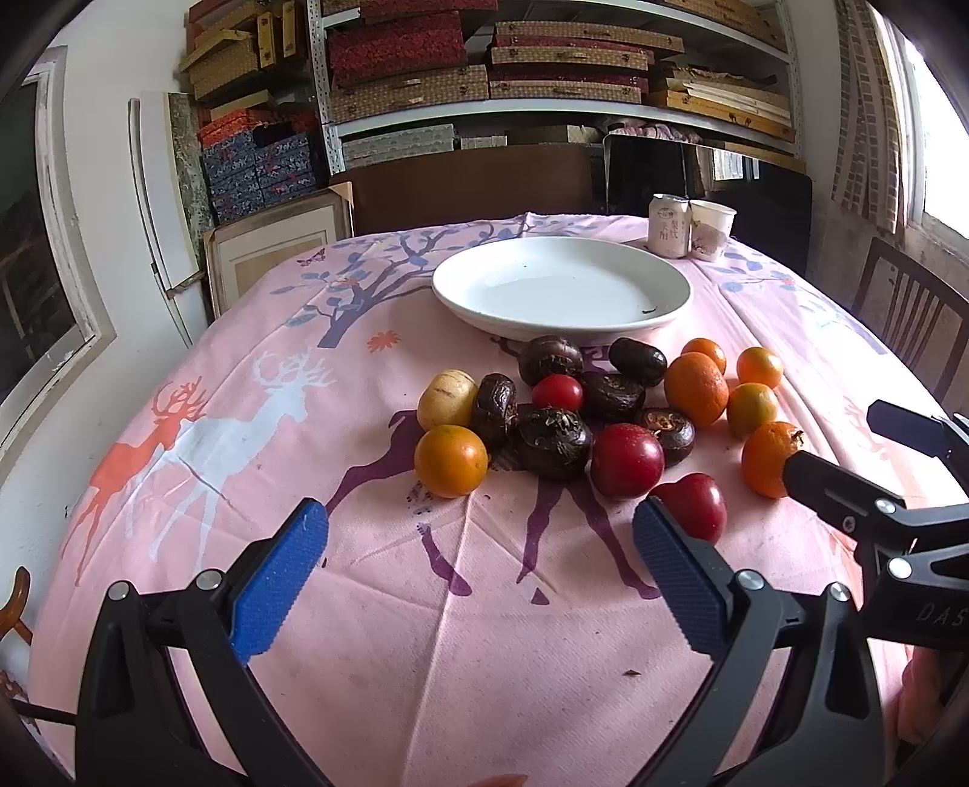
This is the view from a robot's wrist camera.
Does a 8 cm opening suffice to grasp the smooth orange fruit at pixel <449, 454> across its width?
yes
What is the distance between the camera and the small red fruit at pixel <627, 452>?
about 16.4 cm
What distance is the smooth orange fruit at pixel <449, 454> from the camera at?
about 18.0 cm
